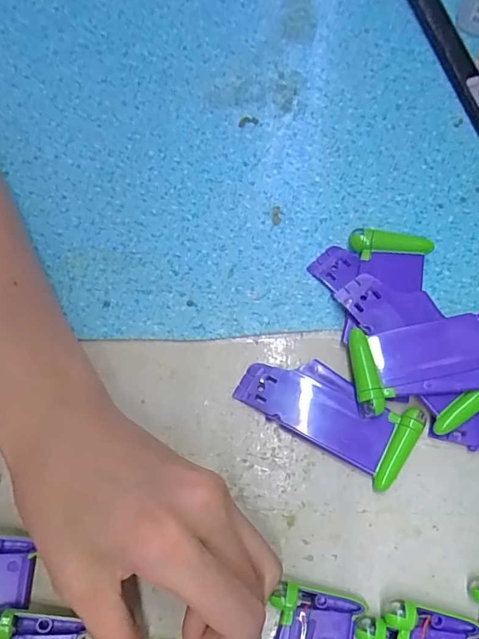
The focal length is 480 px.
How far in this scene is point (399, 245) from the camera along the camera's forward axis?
0.258 meters

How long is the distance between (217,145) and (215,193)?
1.25 inches

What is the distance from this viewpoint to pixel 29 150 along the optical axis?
0.309 m

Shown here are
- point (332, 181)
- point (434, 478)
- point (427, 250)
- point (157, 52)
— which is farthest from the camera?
point (157, 52)

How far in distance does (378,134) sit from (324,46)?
0.071 metres

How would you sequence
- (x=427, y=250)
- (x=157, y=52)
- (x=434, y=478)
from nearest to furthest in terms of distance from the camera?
(x=434, y=478) → (x=427, y=250) → (x=157, y=52)

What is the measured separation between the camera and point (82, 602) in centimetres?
18.1

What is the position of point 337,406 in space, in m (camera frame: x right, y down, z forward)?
(0.049, 0.044, 0.233)

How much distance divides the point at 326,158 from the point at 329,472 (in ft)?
0.597

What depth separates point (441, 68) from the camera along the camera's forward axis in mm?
312

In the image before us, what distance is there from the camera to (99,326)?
26.5 cm

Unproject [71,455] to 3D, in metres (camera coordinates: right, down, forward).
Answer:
(-0.065, 0.054, 0.189)

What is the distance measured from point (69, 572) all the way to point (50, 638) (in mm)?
51

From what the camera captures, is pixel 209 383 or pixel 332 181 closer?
pixel 209 383

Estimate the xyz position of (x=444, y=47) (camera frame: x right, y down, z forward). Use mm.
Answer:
(124, -159, 309)

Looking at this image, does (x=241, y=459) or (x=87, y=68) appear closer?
(x=241, y=459)

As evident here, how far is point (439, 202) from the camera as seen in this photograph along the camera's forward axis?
0.921 feet

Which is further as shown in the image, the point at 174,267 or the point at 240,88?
the point at 240,88

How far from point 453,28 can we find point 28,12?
262mm

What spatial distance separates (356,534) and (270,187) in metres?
0.196

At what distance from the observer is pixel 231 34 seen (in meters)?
0.335

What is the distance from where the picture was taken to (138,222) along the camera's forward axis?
0.287m

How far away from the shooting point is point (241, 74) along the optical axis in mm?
322
